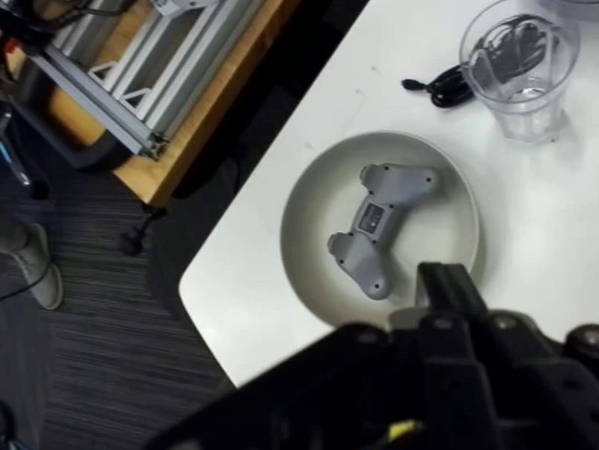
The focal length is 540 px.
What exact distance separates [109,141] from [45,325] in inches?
45.50

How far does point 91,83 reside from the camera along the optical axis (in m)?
0.952

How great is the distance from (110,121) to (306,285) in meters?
0.504

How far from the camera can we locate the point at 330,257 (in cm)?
62.3

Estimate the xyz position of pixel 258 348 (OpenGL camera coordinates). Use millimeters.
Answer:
(-49, -149, -660)

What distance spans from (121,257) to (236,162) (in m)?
0.497

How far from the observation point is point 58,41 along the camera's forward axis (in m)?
0.994

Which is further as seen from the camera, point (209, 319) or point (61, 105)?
point (61, 105)

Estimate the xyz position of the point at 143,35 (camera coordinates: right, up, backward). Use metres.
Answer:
(-0.249, 0.305, -0.912)

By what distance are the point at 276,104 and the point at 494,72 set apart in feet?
3.624

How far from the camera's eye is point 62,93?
108.4cm

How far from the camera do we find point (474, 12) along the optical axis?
0.604 meters

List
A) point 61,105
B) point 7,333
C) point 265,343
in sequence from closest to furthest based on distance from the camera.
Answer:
point 265,343 < point 61,105 < point 7,333

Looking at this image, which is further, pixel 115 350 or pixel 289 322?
pixel 115 350

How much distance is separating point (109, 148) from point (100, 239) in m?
0.949

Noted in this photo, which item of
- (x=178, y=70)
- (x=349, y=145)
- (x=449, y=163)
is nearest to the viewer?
(x=449, y=163)

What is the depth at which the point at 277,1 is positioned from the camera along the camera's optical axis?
2.867 ft

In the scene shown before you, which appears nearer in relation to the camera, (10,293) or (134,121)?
(134,121)

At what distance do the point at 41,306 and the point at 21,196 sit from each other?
0.415m

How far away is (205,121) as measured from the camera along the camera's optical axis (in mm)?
912

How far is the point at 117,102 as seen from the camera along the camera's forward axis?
0.925 metres

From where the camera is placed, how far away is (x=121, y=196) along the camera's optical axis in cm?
180.9

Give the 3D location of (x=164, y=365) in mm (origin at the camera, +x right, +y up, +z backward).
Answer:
(-394, -416, -1630)
